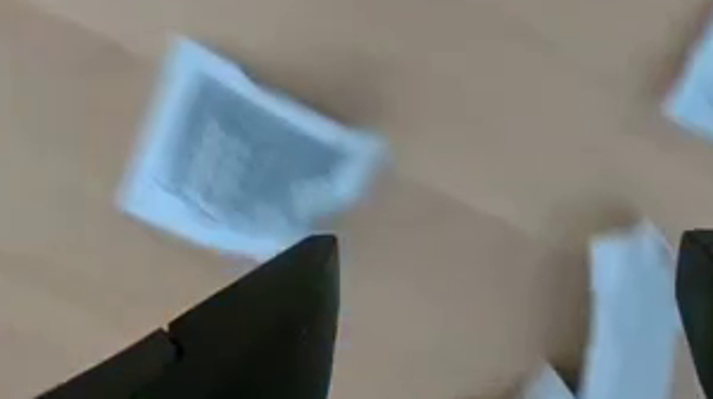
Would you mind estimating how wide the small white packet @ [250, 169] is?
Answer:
Around 5.3 centimeters
